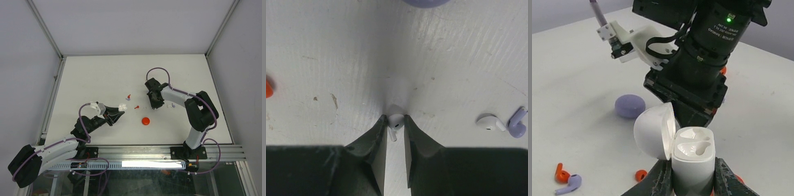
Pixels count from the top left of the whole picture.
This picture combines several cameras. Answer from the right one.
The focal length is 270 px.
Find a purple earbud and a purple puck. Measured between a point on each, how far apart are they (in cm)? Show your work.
Purple earbud: at (569, 184), depth ≈ 32.2 cm
Purple puck: at (630, 105), depth ≈ 43.3 cm
Gap in the image plane ≈ 11.6 cm
Depth gap = 43.3 - 32.2 = 11.1 cm
Total distance = √(gap in the image plane² + depth gap²) = √(11.6² + 11.1²) = 16.1 cm
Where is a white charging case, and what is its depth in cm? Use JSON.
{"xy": [694, 160], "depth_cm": 11.8}
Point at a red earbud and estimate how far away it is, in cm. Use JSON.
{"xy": [561, 172], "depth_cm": 32.8}
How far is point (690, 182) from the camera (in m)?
0.122
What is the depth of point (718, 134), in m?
0.440
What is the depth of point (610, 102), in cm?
46.2
